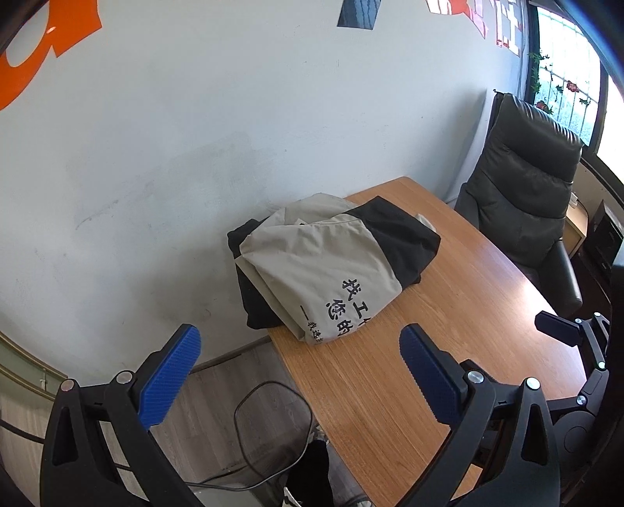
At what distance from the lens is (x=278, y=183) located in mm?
600

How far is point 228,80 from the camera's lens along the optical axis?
36.0cm

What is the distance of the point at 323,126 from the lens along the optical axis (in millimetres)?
537

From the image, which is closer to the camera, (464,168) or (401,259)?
(401,259)

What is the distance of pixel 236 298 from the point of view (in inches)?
32.89

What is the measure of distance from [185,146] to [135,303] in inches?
19.67

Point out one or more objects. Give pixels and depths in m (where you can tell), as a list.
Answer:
- black cable (238, 429)
- pale wall (195, 137): 0.413 m
- dark leather armchair (523, 195)
- wooden table (474, 318): 0.455 m

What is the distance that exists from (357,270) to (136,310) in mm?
676

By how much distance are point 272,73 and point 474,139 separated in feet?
3.640

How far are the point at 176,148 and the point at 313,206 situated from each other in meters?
0.334

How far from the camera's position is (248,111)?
0.430 meters

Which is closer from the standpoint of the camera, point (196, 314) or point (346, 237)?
point (346, 237)

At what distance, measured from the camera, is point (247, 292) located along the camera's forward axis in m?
0.476

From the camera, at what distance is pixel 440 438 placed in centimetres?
30.7

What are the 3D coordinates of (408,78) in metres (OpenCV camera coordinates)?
(0.322, -0.545, 0.518)

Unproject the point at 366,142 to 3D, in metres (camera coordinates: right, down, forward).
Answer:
(0.194, -0.348, 0.634)

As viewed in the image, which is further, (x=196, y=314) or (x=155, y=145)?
(x=196, y=314)

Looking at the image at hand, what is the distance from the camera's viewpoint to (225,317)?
0.881m
